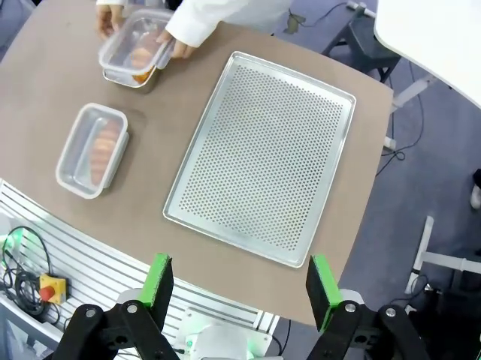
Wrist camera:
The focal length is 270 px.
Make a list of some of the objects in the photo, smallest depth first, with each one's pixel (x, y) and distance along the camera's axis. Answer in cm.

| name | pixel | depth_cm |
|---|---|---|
| perforated metal tray | [255, 175] | 56.1 |
| white table | [97, 273] | 67.0 |
| dark gray stool | [367, 54] | 109.6 |

